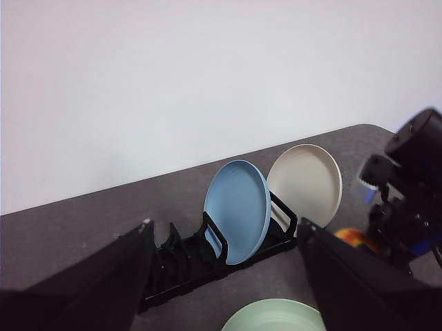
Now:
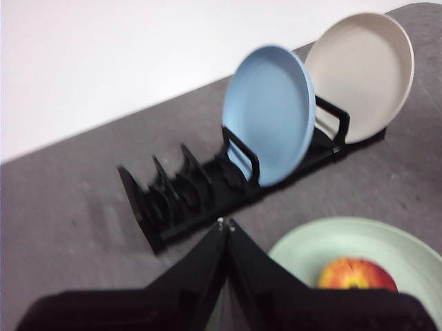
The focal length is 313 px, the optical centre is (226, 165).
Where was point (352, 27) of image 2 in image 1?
[304, 152]
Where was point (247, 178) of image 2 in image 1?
[217, 256]
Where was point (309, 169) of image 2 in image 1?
[265, 254]
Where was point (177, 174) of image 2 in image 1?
[163, 246]
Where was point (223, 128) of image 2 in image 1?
[203, 212]
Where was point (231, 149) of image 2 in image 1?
[207, 230]
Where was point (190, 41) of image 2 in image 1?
[187, 134]
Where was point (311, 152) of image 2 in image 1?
[268, 240]
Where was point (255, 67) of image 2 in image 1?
[233, 173]
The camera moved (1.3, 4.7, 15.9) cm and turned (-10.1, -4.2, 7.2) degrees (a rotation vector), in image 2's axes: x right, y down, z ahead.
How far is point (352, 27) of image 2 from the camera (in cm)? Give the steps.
Match in image 1: (304, 152)
Lens distortion: small
Without the rotation = (304, 152) rotated by (10.1, 4.2, -7.2) degrees = (325, 83)
Shift in y = 83 − 27 = 56 px
Pixels from centre = 83 − 165 = -82 px
Depth = (focal length × move down − pixels from centre × move ahead) / shift = (313 × 4.7 − (-82) × 15.9) / 56 = (1471.1 − (-1303.8)) / 56 = 2774.9 / 56 = 49.6 cm
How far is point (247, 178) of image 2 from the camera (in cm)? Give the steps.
Match in image 1: (217, 256)
Lens distortion: small
Without the rotation = (217, 256) rotated by (10.1, 4.2, -7.2) degrees = (248, 198)
Shift in y = 198 − 178 = 20 px
Pixels from centre = 198 − 165 = 33 px
Depth = (focal length × move down − pixels from centre × move ahead) / shift = (313 × 4.7 − 33 × 15.9) / 20 = (1471.1 − 524.7) / 20 = 946.4 / 20 = 47.3 cm
